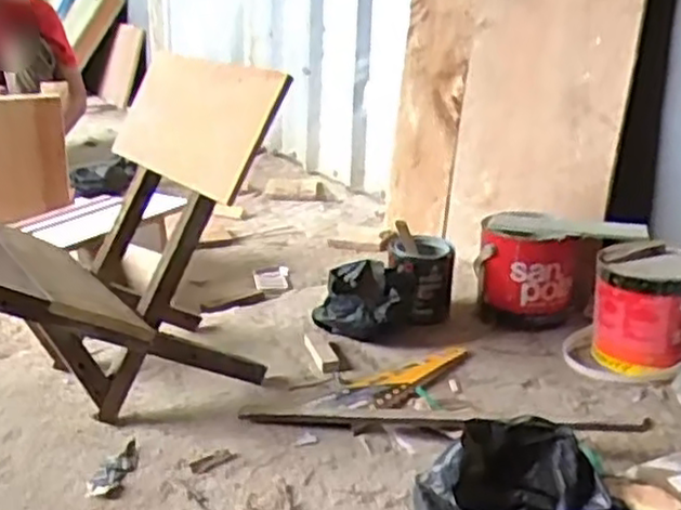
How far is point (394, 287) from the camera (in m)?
1.265
